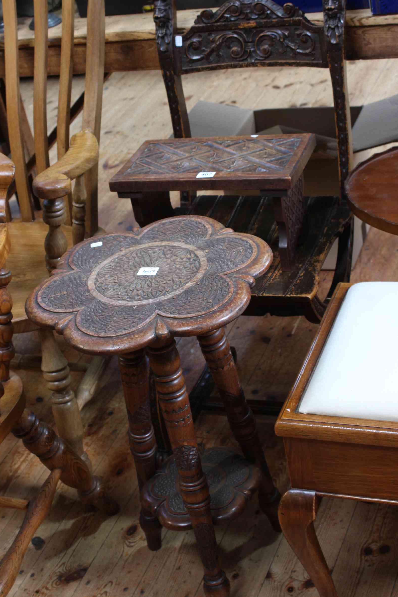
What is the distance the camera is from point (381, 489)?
112 centimetres

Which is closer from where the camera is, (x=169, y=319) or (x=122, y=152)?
(x=169, y=319)

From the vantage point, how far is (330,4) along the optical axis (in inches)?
67.1

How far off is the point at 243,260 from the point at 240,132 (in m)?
1.28

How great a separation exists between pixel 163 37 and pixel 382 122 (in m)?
0.80

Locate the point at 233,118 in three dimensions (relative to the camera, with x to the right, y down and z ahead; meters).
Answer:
(0.12, -0.64, 2.47)

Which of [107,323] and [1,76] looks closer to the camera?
[107,323]

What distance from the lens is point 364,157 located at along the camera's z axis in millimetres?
2464

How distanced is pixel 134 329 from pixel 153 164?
2.45 feet

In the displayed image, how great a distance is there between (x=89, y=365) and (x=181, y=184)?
62cm

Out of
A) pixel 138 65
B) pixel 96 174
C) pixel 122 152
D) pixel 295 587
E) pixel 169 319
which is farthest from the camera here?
pixel 122 152

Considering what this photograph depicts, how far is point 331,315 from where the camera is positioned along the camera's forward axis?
1314 millimetres

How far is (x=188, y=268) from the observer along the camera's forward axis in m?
1.24

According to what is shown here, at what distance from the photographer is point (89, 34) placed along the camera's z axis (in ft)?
6.05

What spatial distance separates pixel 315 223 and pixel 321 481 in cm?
87

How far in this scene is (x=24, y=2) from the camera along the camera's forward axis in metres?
2.28

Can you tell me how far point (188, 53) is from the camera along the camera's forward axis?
1932 mm

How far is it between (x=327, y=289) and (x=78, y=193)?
3.34 ft

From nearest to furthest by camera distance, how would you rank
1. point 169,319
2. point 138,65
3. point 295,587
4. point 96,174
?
1. point 169,319
2. point 295,587
3. point 96,174
4. point 138,65

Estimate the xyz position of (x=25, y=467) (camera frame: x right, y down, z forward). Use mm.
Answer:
(-471, 459, 1895)

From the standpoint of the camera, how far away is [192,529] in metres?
1.56

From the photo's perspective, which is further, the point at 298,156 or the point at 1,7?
the point at 1,7

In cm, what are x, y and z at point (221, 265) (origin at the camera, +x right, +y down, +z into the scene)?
(4, -6, 123)
